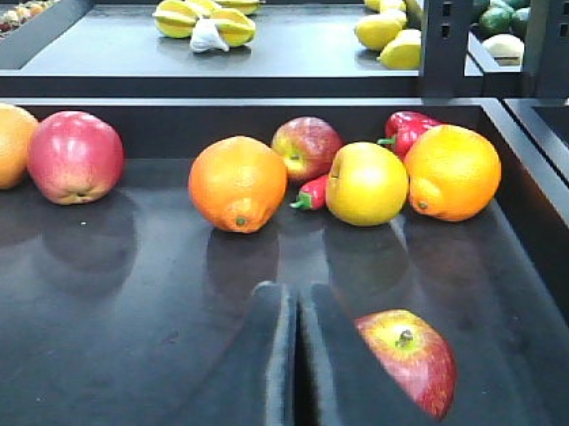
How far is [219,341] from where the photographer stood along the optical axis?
1.748ft

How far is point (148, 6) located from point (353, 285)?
1.172 metres

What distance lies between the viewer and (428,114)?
0.800 m

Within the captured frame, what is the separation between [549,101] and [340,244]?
345mm

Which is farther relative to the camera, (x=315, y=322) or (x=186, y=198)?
(x=186, y=198)

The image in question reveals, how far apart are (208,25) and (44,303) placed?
760 mm

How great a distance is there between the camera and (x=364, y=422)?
3.02 inches

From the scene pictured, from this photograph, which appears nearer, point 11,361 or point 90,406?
point 90,406

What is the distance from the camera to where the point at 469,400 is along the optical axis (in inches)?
18.67

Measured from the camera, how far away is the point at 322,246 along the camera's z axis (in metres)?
0.651

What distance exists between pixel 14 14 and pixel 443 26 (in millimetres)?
988

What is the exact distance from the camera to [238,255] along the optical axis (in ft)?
2.096

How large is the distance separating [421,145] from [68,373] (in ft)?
1.263

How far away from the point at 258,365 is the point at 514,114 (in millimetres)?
742

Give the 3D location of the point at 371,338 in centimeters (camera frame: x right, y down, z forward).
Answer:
(5.2, 7.6, 41.3)

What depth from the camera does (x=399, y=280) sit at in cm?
60.0

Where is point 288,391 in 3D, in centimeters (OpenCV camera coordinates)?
(0.1, 2.5, 9.8)

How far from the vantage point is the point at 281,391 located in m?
0.086

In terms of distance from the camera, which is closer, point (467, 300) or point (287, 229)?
point (467, 300)

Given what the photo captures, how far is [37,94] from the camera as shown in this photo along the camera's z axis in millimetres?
895

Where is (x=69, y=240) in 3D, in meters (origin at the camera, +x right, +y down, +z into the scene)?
(-0.210, 0.027, 0.666)

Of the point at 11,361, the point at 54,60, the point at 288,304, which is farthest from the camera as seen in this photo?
the point at 54,60

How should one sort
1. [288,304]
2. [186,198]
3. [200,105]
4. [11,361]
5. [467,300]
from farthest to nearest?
[200,105], [186,198], [467,300], [11,361], [288,304]
